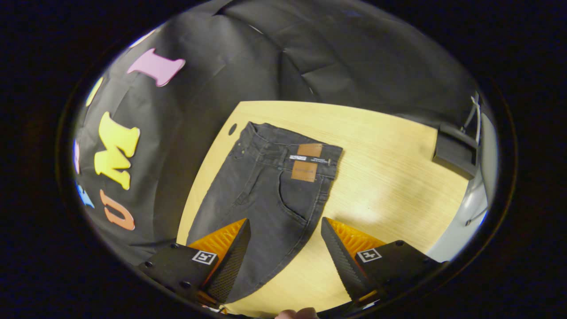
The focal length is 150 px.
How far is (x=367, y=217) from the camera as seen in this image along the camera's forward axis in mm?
134

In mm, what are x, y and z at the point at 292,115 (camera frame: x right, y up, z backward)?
(17, 118, -297)

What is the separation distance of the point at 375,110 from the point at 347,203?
889 mm

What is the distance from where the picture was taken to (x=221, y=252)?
0.235ft

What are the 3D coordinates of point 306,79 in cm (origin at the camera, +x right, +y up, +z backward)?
(12.7, 55.2, -68.6)

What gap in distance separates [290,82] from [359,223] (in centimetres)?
76.8

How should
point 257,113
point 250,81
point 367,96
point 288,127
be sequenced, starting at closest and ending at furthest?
1. point 288,127
2. point 257,113
3. point 250,81
4. point 367,96

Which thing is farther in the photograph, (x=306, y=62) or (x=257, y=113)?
(x=306, y=62)

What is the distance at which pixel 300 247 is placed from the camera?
16.9 cm

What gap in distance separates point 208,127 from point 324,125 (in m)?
0.531

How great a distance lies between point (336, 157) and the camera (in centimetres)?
18.4

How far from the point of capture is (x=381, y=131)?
0.516 ft

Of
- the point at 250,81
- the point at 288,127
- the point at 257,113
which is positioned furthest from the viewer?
the point at 250,81

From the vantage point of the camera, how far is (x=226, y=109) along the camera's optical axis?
56.8 centimetres

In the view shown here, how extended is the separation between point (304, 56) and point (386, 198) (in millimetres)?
774

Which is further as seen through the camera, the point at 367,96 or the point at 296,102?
the point at 367,96

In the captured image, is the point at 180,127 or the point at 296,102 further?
the point at 180,127

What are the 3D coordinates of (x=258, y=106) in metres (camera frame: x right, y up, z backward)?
(-0.085, 0.210, -0.430)

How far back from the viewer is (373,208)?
5.28 inches

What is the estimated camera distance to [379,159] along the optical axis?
149 mm

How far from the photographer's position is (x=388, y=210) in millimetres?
120

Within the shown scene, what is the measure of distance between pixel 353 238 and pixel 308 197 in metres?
0.107

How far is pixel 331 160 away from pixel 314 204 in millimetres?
74
